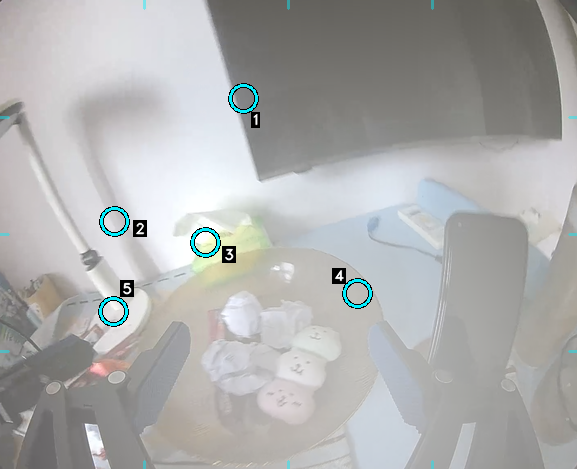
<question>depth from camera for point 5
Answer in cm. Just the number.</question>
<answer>36</answer>
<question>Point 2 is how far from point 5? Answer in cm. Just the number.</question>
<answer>16</answer>
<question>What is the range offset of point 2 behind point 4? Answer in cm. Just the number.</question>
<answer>13</answer>
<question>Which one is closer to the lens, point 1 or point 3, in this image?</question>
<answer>point 1</answer>
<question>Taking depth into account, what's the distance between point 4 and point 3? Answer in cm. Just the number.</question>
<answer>25</answer>
